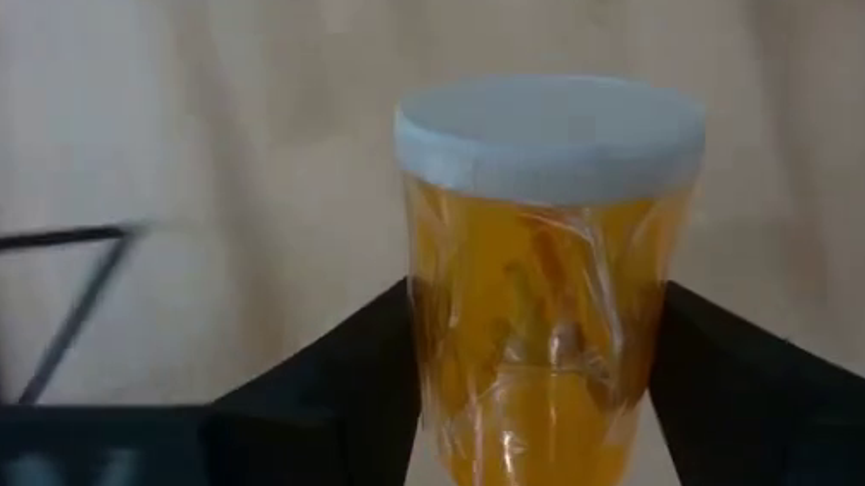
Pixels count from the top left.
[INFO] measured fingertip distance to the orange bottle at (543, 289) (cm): 3.7
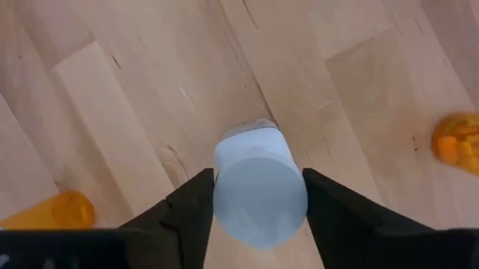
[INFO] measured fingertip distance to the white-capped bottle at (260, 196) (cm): 1.5
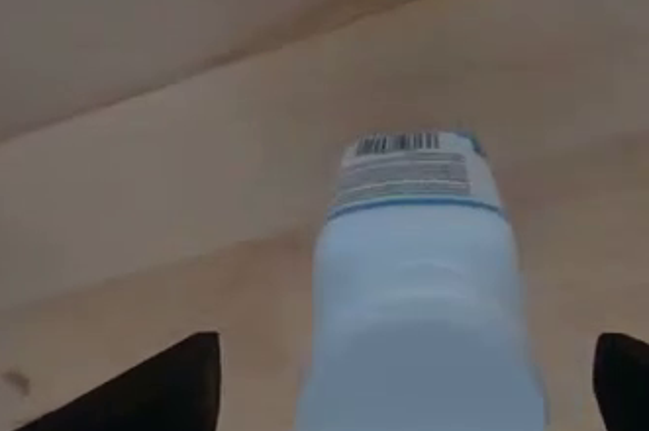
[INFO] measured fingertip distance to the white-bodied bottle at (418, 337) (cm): 1.5
